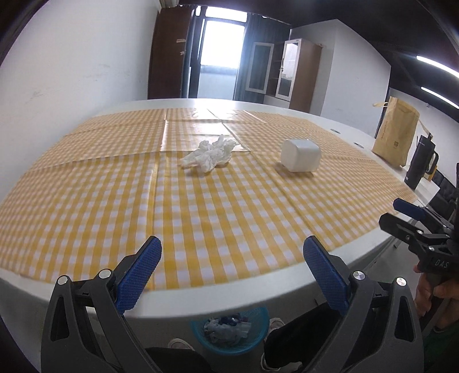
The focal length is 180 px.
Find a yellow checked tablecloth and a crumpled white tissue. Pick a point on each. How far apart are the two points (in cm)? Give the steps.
Yellow checked tablecloth: at (201, 207), depth ≈ 21.6 cm
Crumpled white tissue: at (208, 154), depth ≈ 28.5 cm
Gap across the image ≈ 7.9 cm
Depth gap = 28.5 − 21.6 = 6.9 cm
Straight-line distance = √(gap across the image² + depth gap²) = √(7.9² + 6.9²) = 10.5 cm
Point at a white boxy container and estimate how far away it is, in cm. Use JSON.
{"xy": [300, 155], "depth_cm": 29.9}
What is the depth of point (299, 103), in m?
2.316
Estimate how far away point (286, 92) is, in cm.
234.6
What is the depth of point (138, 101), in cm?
88.7
